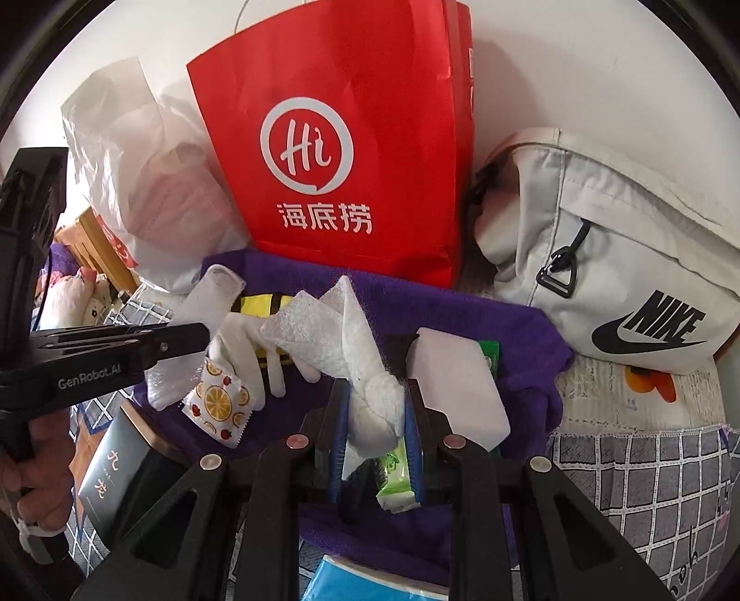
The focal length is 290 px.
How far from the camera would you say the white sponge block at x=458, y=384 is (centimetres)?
The depth is 15.5 centimetres.
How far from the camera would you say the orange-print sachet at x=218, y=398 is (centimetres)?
The depth is 18.6 centimetres.
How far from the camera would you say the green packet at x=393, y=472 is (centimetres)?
The depth is 14.4 centimetres.
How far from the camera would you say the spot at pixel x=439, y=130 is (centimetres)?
The depth is 15.0 centimetres.
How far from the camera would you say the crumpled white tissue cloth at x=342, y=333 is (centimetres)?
The depth is 13.4 centimetres.
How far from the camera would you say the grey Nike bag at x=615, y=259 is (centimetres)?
The depth is 15.0 centimetres.
